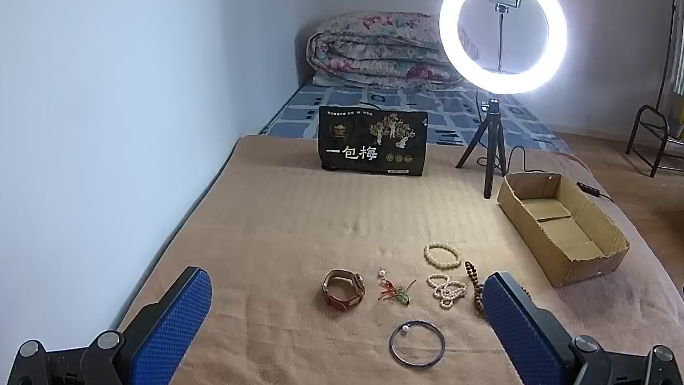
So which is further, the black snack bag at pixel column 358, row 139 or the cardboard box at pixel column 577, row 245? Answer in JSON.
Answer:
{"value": "black snack bag"}
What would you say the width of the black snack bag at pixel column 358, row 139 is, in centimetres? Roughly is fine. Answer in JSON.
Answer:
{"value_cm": 14}
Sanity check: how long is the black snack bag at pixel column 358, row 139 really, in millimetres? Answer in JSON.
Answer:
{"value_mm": 234}
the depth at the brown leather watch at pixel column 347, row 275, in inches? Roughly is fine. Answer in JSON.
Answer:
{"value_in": 18}
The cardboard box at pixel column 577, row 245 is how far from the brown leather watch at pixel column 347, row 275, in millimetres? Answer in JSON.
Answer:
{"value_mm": 435}
